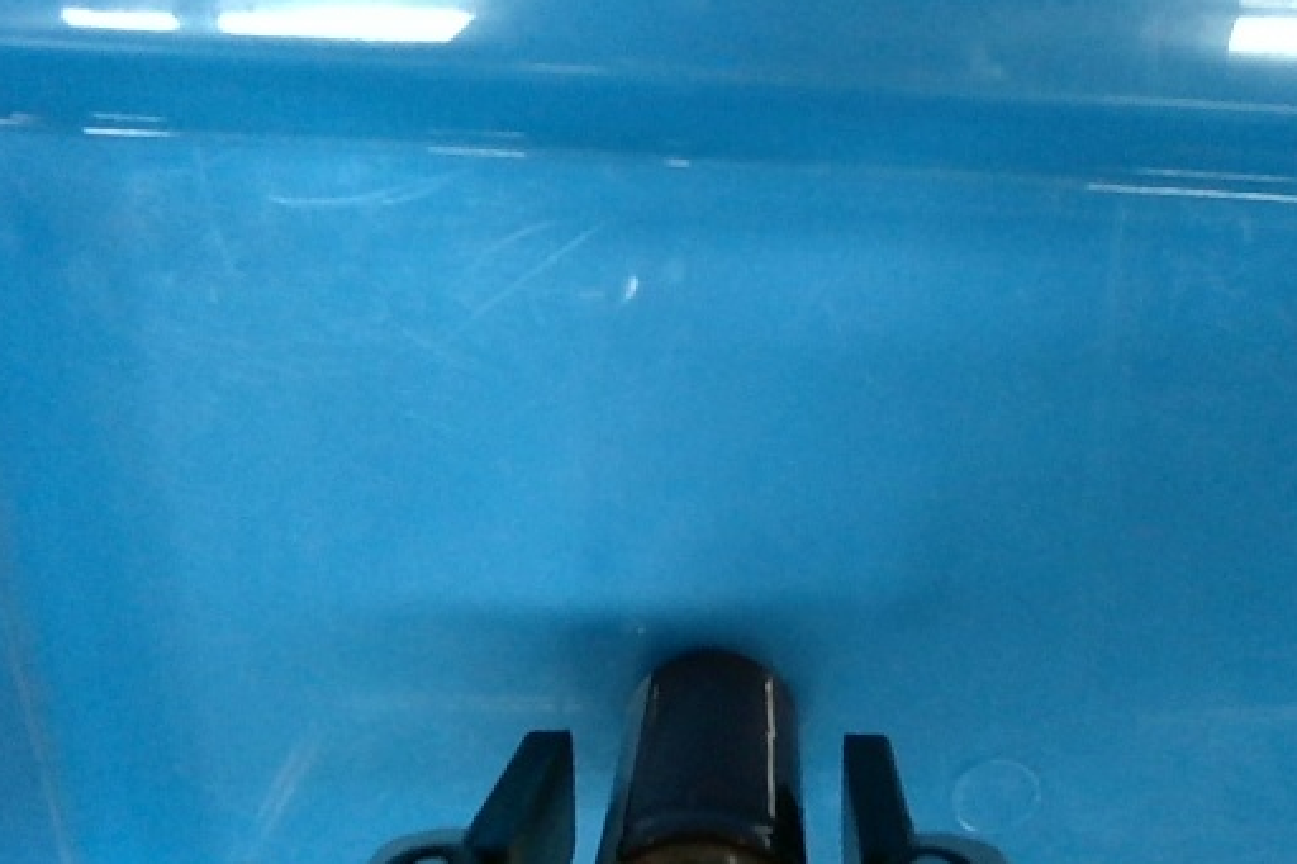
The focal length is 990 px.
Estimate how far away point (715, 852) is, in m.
0.123
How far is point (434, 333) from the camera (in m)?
0.150
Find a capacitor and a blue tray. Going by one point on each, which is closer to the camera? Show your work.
Capacitor: pixel (705, 822), depth ≈ 12.5 cm
Blue tray: pixel (1161, 470), depth ≈ 15.9 cm
Comparison: 12.5 < 15.9
Answer: capacitor
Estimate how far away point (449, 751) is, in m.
0.175
